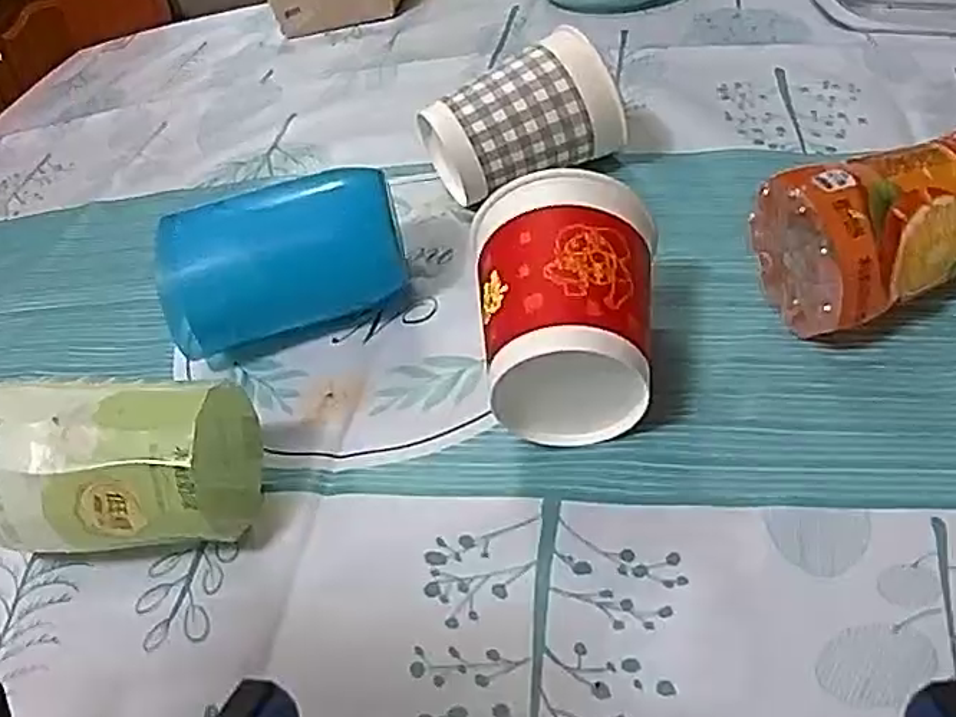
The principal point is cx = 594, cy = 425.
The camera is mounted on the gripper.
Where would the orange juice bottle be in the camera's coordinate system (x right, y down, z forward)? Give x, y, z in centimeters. 8.8, -7.4, 28.9
